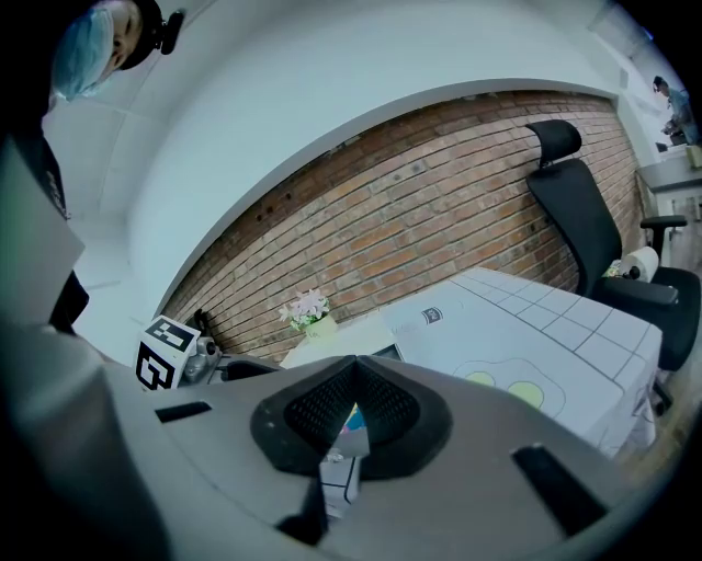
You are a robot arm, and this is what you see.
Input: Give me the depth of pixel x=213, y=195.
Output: 64.1 centimetres.
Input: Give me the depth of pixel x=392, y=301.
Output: 67.7 centimetres.
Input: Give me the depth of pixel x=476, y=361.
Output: 20.6 centimetres.
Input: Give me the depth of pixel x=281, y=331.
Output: 84.2 centimetres.
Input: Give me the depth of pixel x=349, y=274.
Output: 70.0 centimetres.
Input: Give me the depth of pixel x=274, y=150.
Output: 53.4 centimetres.
